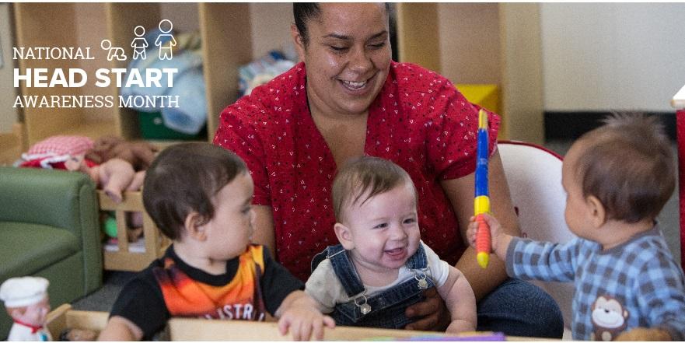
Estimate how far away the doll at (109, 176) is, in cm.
309.0
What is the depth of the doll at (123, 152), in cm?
320.9
